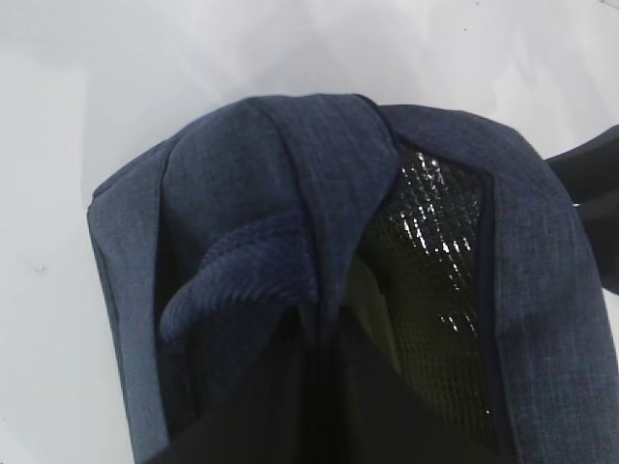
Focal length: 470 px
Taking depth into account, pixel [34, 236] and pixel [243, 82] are 6.1 inches apart.
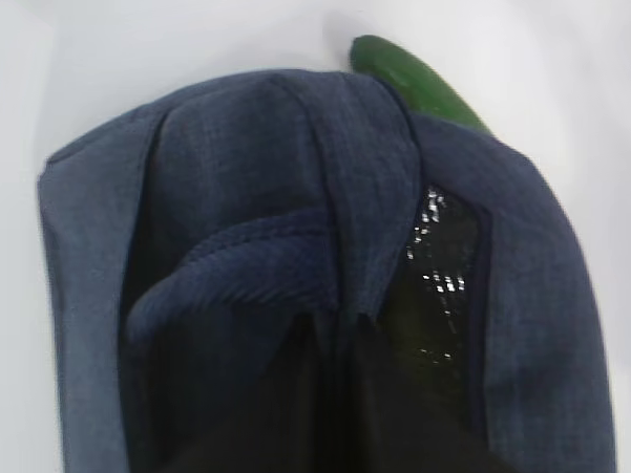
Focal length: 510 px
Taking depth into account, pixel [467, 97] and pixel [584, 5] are 6.7 inches apart.
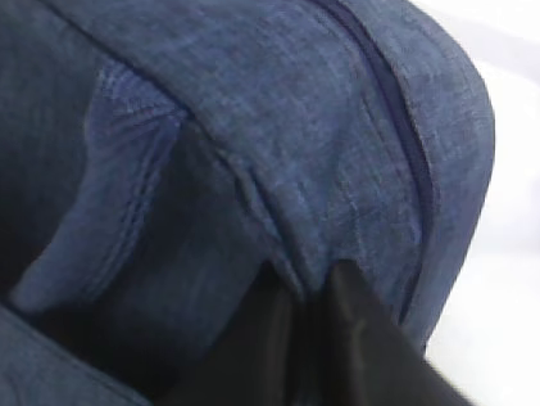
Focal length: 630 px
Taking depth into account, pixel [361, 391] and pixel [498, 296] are 11.8 inches apart.
